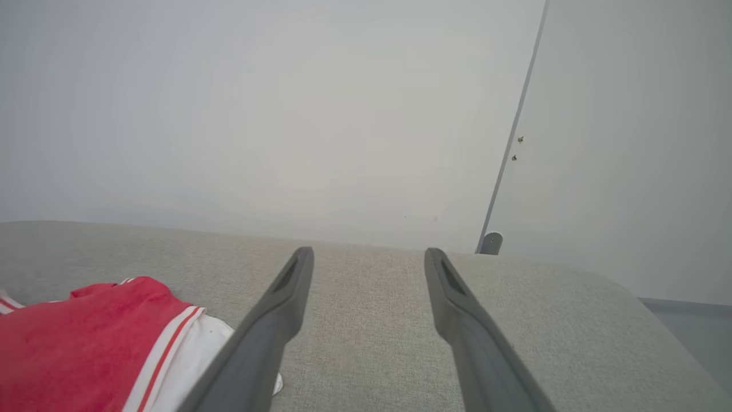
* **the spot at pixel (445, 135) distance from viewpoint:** 0.505 m
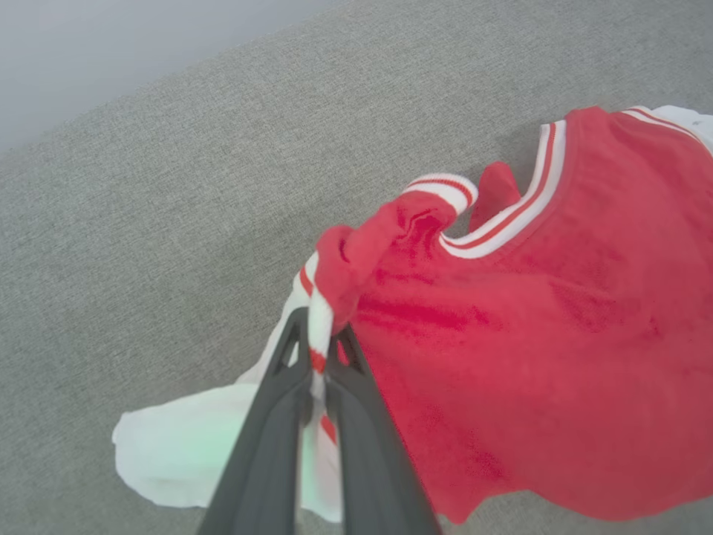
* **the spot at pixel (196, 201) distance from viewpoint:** 0.228 m
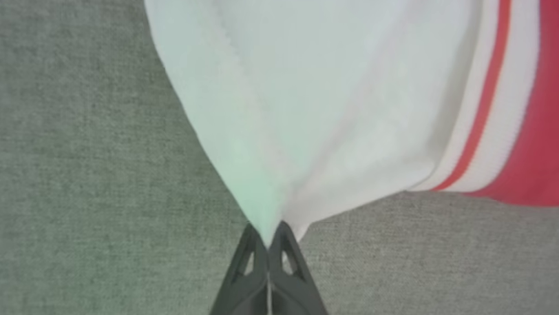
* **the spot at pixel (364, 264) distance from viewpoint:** 0.134 m
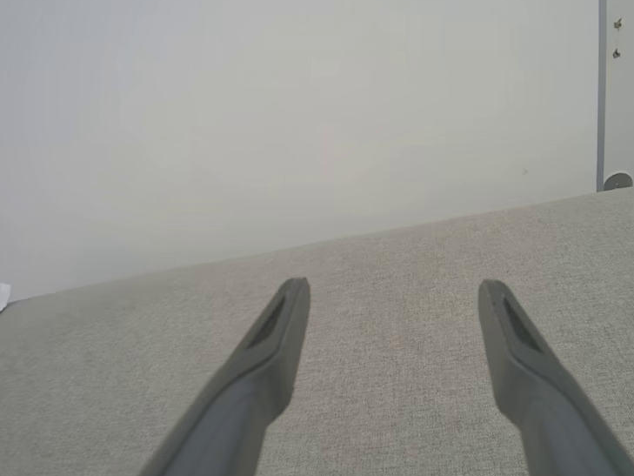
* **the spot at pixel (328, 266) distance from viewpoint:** 0.401 m
